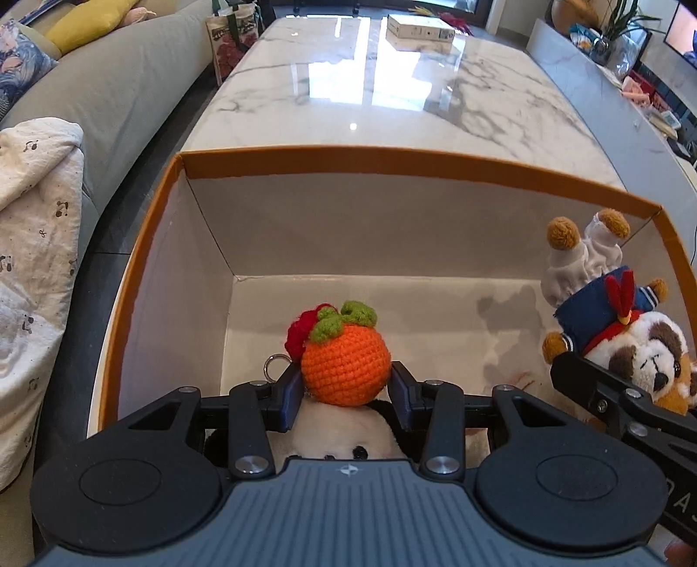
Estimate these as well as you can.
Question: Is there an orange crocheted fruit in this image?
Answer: Yes.

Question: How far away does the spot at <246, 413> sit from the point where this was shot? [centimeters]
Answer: 8 cm.

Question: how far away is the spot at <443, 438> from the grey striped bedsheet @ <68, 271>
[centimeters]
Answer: I can't tell, because I don't see any grey striped bedsheet.

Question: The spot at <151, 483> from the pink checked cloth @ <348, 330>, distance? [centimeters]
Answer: I don't see any pink checked cloth in this image.

